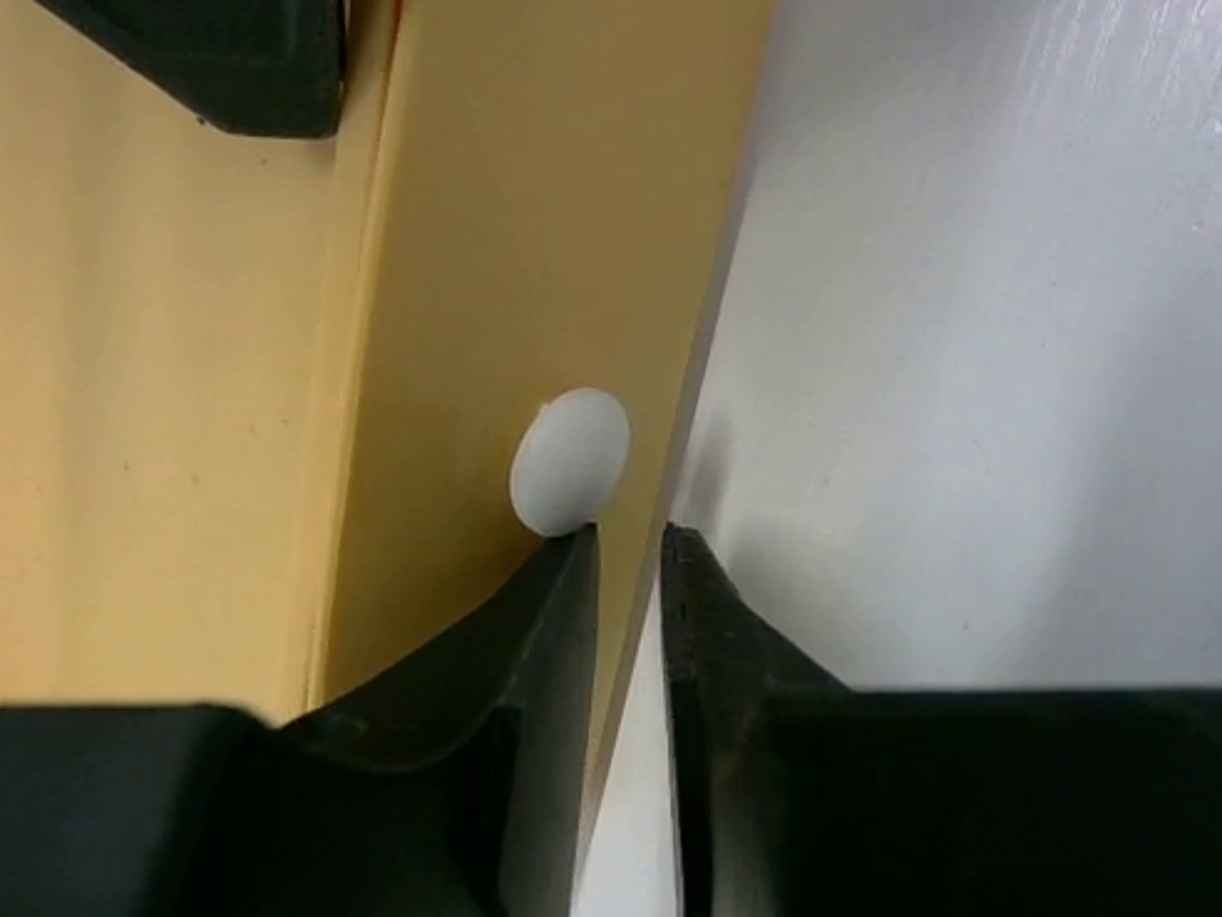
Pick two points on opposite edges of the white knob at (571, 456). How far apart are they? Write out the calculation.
Physical size ~ 2.2 cm
Endpoints: (540, 536), (598, 390)
Size in the image = sqrt((598 - 540)**2 + (536 - 390)**2) = 157 px
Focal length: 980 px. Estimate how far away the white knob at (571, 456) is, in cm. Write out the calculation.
Distance = focal length * physical size / size in the image = 980 * 2.2 / 157 = 13.7 cm
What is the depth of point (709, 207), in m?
0.147
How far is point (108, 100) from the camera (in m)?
0.131
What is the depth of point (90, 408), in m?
0.147
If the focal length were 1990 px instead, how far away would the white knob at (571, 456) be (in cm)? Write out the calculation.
Distance = focal length * physical size / size in the image = 1990 * 2.2 / 157 = 27.9 cm
